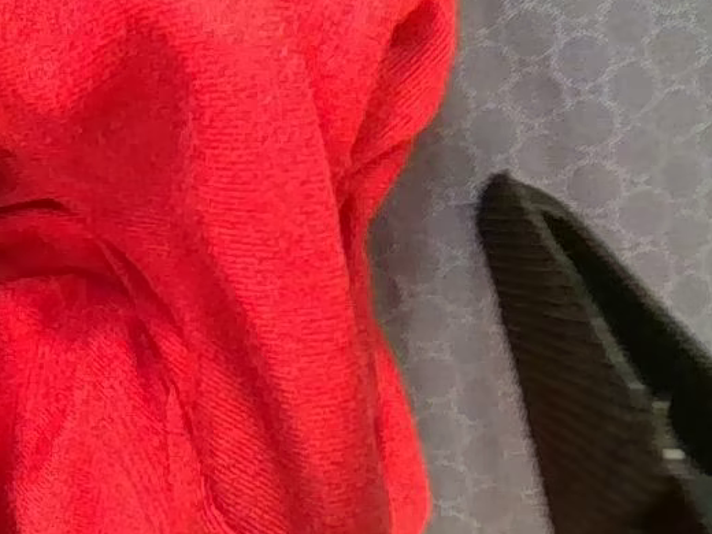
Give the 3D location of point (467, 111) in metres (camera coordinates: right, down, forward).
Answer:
(0.016, -0.024, 0.142)

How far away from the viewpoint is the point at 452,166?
0.144m

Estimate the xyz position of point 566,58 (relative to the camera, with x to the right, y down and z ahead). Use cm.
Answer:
(3.1, -3.2, 14.2)

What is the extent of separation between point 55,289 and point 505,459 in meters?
0.088

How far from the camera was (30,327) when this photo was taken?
113mm

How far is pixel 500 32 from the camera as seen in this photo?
139 mm

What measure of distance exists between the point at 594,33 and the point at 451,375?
0.195 feet

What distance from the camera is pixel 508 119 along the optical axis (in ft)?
0.471

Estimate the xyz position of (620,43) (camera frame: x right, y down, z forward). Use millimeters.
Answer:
(39, -34, 143)

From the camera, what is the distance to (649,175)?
151 millimetres

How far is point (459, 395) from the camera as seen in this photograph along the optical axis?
0.159m

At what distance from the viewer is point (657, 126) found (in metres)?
0.149

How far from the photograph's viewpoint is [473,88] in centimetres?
14.1

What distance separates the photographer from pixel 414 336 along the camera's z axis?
0.153 meters
